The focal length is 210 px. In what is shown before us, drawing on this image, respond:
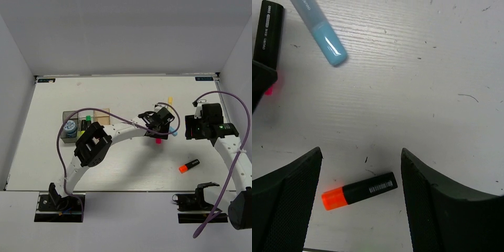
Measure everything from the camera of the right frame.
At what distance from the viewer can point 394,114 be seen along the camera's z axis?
0.267 metres

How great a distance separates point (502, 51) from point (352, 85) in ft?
0.611

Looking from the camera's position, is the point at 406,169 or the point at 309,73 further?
the point at 309,73

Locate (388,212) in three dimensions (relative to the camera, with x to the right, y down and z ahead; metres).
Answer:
(0.015, 0.126, 0.299)

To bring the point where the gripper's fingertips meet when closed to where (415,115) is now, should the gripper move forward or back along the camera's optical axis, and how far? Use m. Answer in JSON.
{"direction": "forward", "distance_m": 0.119}

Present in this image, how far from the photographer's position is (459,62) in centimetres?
25.4

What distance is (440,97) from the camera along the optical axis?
263 mm

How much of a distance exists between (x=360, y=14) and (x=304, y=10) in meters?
0.063

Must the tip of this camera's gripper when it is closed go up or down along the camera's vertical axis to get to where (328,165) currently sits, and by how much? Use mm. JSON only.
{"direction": "down", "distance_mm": 36}

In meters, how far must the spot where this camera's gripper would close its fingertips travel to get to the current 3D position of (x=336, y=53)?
0.138

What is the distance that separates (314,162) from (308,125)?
0.148 meters

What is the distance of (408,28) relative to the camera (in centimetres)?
24.4

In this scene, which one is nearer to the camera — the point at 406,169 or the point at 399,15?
the point at 406,169

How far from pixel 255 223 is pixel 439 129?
0.244 meters

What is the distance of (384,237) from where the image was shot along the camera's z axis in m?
0.309

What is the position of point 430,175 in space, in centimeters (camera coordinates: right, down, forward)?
(2.4, 2.3, 9.6)

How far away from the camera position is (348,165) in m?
0.281

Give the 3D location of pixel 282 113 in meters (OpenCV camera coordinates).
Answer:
(-0.124, -0.016, 0.262)

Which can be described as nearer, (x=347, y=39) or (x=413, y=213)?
(x=413, y=213)

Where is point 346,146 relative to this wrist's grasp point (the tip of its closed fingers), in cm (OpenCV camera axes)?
(-2.9, 0.9, 12.6)

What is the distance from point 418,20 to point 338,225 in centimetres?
29.9

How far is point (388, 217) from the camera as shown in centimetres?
30.1

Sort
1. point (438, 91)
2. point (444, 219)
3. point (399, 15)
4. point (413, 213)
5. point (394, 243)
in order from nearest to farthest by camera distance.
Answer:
point (444, 219) < point (413, 213) < point (399, 15) < point (438, 91) < point (394, 243)

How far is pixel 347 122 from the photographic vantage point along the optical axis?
0.267 m

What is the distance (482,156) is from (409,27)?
0.634 ft

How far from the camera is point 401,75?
25.6 centimetres

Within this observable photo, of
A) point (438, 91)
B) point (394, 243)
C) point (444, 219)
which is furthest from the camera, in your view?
point (394, 243)
